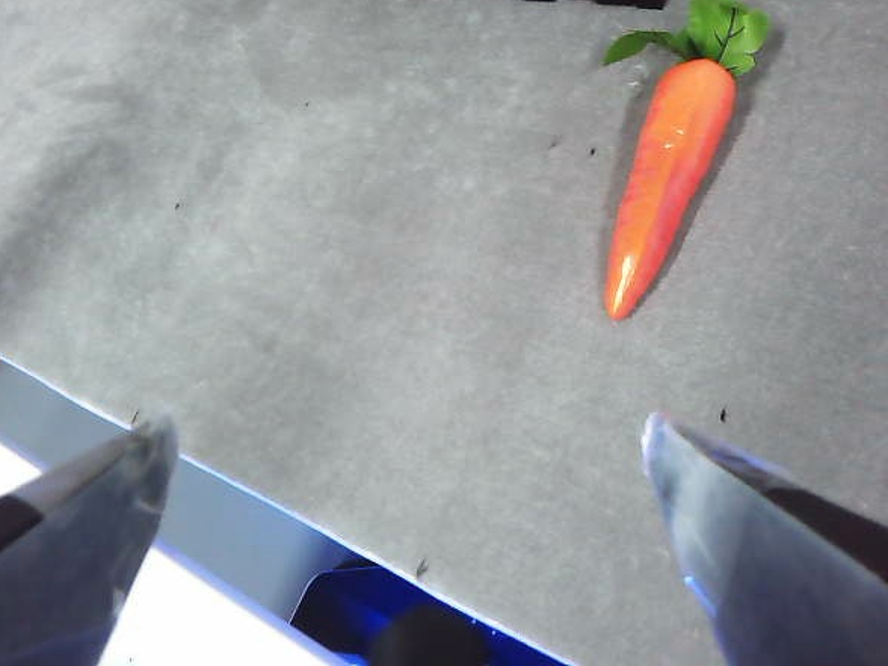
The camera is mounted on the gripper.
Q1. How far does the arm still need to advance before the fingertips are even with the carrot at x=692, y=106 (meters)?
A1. Approx. 0.24 m.

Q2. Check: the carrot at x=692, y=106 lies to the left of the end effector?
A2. No

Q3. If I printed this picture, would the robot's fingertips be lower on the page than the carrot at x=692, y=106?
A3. Yes.

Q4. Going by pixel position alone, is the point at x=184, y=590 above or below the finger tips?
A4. Below.

